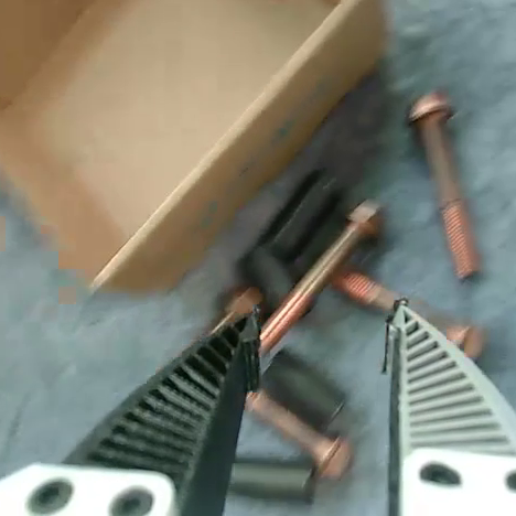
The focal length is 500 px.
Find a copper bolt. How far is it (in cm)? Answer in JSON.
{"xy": [431, 110], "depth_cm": 20.7}
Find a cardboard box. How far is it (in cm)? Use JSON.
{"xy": [137, 110], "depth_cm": 26.0}
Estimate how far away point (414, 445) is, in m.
0.085
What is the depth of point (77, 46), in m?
0.276
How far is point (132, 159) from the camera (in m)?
0.256
